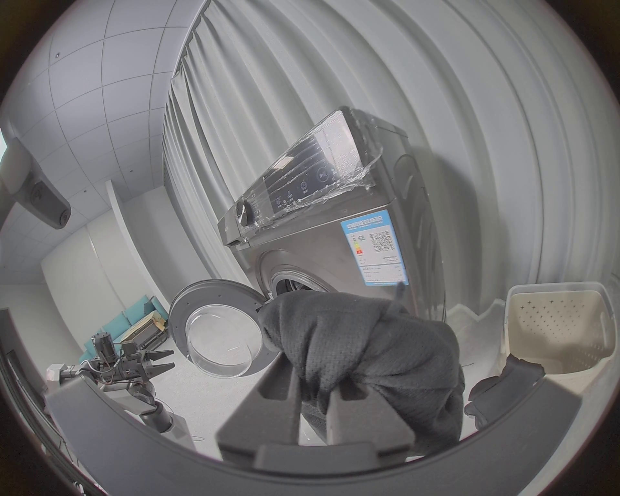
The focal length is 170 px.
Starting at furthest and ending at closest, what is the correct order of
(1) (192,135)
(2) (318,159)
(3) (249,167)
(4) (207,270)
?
(4) (207,270)
(1) (192,135)
(3) (249,167)
(2) (318,159)

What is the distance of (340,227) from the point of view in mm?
233

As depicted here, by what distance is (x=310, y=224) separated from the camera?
0.266m

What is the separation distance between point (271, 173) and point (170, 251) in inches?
161.62

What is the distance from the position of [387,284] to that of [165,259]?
4243 millimetres

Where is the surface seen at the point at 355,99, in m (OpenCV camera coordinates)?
(0.183, -0.597, 0.529)

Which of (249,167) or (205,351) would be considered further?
(249,167)

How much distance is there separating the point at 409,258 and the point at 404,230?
0.038 meters

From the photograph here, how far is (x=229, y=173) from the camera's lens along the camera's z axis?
119.8 cm

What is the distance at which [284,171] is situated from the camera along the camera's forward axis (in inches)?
9.68

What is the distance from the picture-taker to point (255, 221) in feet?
1.171

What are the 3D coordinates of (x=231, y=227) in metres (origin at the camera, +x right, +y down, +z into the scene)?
(-0.238, -0.058, 0.474)

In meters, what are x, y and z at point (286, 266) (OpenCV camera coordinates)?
(-0.059, 0.048, 0.408)

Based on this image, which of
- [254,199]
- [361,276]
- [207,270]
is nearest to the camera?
[361,276]

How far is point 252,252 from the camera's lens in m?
0.466

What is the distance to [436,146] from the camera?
459mm

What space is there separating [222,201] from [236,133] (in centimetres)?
64.3

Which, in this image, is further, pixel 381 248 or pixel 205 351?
pixel 205 351

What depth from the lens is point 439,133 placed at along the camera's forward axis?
1.365 feet

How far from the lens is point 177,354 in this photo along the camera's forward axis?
1.418 m

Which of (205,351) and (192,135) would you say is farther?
(192,135)

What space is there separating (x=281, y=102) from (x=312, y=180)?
80.6 centimetres

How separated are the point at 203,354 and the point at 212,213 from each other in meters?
1.224
